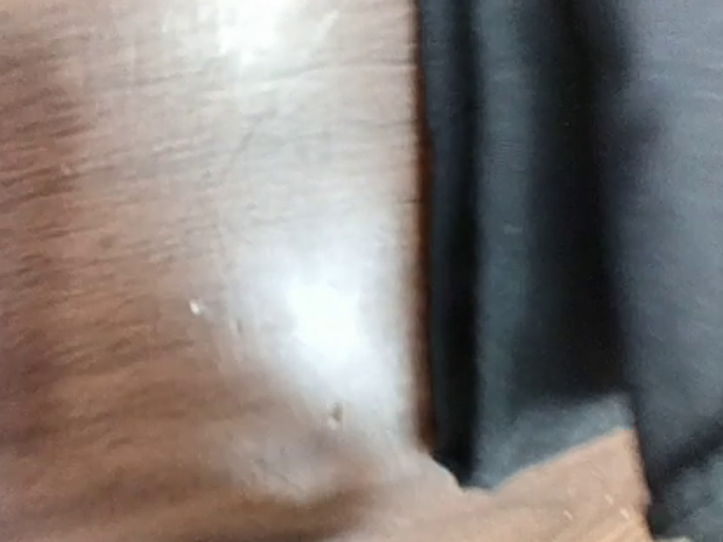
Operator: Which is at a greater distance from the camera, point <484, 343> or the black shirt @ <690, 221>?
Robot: It's point <484, 343>.
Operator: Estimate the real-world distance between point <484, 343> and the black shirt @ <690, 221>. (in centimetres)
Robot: It's about 3.7 cm.
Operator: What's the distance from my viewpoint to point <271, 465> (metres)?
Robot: Around 0.094 m.
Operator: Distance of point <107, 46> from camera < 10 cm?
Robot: Yes.
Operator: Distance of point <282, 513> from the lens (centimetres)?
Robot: Estimated at 9.7 cm.
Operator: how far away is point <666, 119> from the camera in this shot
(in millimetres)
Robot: Roughly 67 mm.
